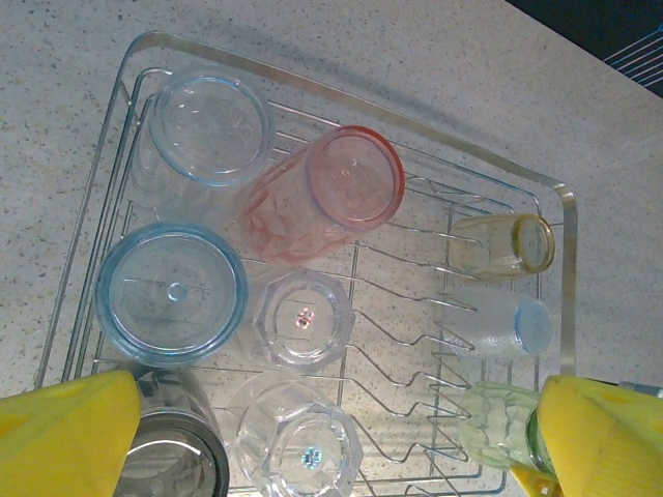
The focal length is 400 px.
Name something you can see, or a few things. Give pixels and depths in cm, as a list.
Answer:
- dish rack (565, 207): 55.4 cm
- pink cup (332, 198): 21.6 cm

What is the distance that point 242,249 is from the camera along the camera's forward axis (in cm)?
35.5

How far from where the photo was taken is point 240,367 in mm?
345

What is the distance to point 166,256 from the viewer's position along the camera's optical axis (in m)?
0.178

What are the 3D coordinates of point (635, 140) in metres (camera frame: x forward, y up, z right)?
(0.653, 0.176, 0.498)

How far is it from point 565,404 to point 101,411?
0.095m

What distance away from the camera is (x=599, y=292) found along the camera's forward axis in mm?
564

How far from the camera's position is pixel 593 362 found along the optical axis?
0.540 metres

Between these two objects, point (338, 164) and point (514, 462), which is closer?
point (338, 164)

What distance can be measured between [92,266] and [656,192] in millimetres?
810

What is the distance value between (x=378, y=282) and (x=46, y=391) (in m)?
0.349

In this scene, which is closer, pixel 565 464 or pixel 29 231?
pixel 565 464

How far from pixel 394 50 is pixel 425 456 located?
0.443 meters

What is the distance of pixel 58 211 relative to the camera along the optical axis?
302 mm

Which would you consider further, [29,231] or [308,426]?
[29,231]

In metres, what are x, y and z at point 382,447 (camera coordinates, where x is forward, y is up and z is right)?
(0.392, -0.195, 0.050)

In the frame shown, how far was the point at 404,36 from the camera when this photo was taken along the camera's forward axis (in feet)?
1.536

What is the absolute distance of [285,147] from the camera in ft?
1.270
